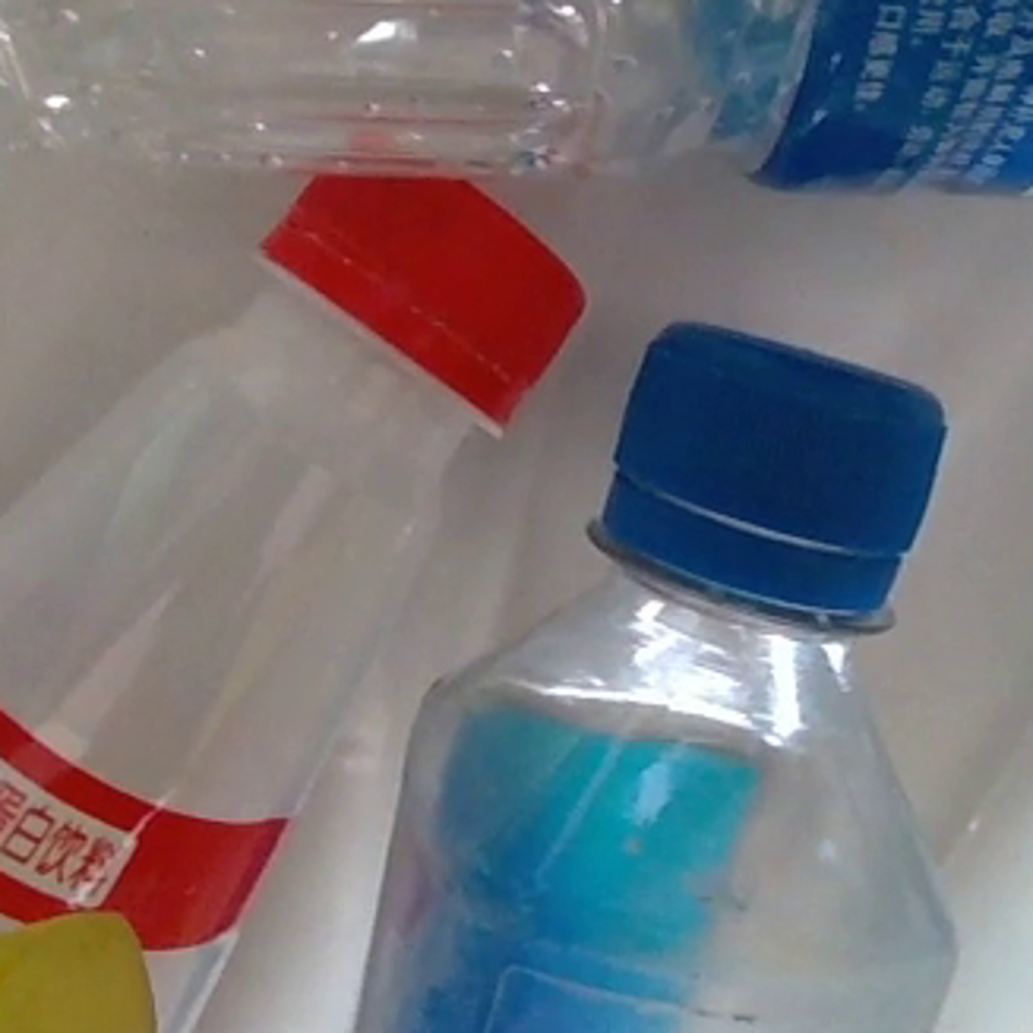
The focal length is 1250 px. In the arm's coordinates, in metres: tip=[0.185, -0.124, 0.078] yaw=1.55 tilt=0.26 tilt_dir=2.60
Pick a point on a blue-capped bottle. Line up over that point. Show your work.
Blue-capped bottle: pixel (658, 965)
Going straight down, the gripper lands at: (575, 867)
Gap right in the picture ≈ 0.007 m
Gap up in the picture ≈ -0.008 m
Picture right, in the arm's axes = (cos(yaw), sin(yaw)) = (cos(1.55), sin(1.55)) = (0.021, 1.000)
Picture up, in the arm's axes = (-sin(yaw), cos(yaw)) = (-1.000, 0.021)
Move = gap right · picture right + gap up · picture up = 0.007 · (0.021, 1.000) + (-0.008) · (-1.000, 0.021) = (0.008, 0.007) m
Goal = tip + move = (0.185, -0.124) + (0.008, 0.007) = (0.193, -0.117) m
Distance to move = √(0.008² + 0.007²) = 0.011 m
Lined up to begin with (within 0.02 m)? 0.011 < 0.02, so yes
